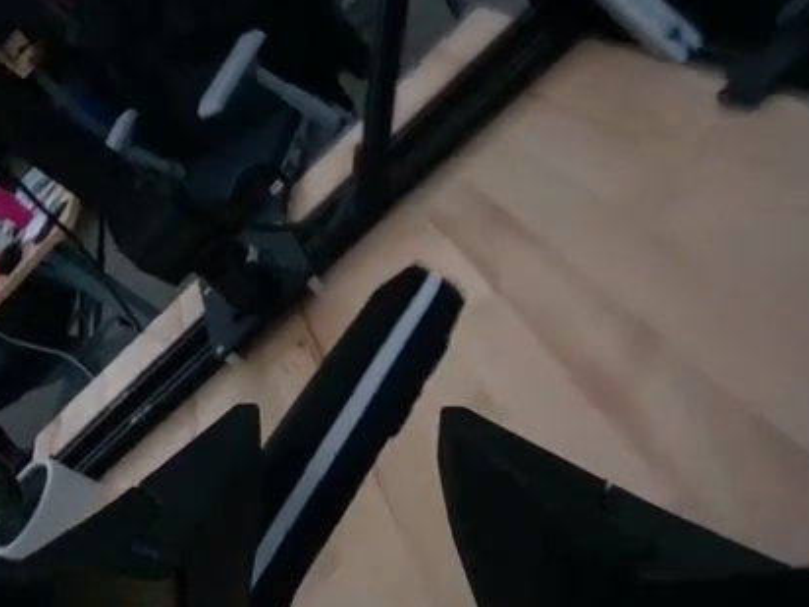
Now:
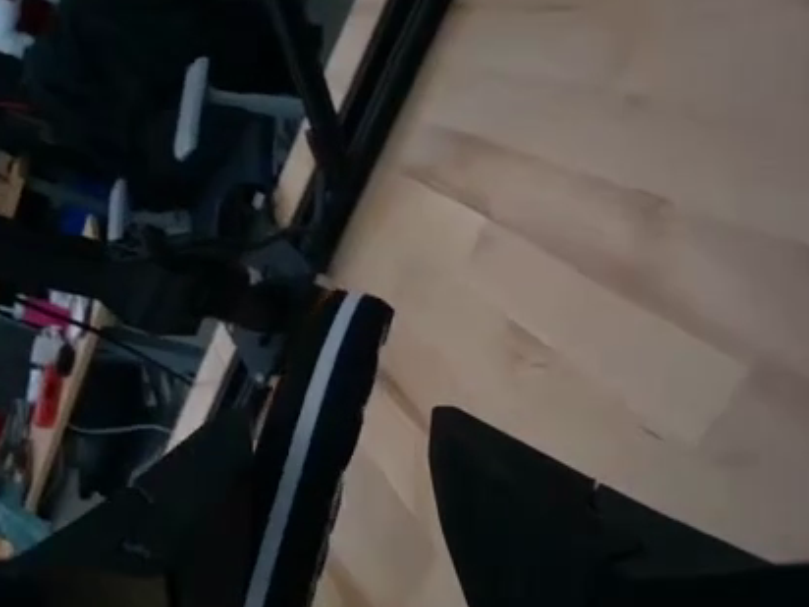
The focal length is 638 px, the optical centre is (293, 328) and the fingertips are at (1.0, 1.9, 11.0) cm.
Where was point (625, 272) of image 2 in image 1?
[602, 382]
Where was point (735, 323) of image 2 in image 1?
[682, 460]
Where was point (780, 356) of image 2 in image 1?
[708, 500]
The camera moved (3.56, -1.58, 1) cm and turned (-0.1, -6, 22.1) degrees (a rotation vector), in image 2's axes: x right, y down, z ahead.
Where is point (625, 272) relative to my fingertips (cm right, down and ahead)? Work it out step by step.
In image 1: (602, 382)
Lens distortion: small
Corrected for the turn = (602, 382) rotated by (0.1, 6, -22.1) degrees = (685, 243)
Parallax in x = 685 - 625 = 60 px
Pixels from centre = 685 - 293 = 392 px
Depth = (focal length * move right - pixels from centre * move ahead) / parallax = (638 * 3.56 - 392 * 1) / 60 = (2271.28 - 392) / 60 = 1879.28 / 60 = 31.3 cm
Right of the camera ~ 16.5 cm
Down from the camera ~ -2.8 cm
From the fingertips = (right, down, depth) - fingertips = (16.5, -2.8, 31.3) - (1.0, 1.9, 11.0) = (15.5, -4.7, 20.3) cm
If I closed now, would that point be between the fingertips? no
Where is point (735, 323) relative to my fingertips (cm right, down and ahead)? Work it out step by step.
In image 1: (682, 460)
Lens distortion: small
Corrected for the turn = (682, 460) rotated by (0.1, 6, -22.1) degrees = (802, 288)
Parallax in x = 802 - 735 = 67 px
Pixels from centre = 802 - 293 = 509 px
Depth = (focal length * move right - pixels from centre * move ahead) / parallax = (638 * 3.56 - 509 * 1) / 67 = (2271.28 - 509) / 67 = 1762.28 / 67 = 26.3 cm
Right of the camera ~ 18.5 cm
Down from the camera ~ -0.2 cm
From the fingertips = (right, down, depth) - fingertips = (18.5, -0.2, 26.3) - (1.0, 1.9, 11.0) = (17.5, -2.1, 15.3) cm
If I closed now, would that point be between the fingertips? no
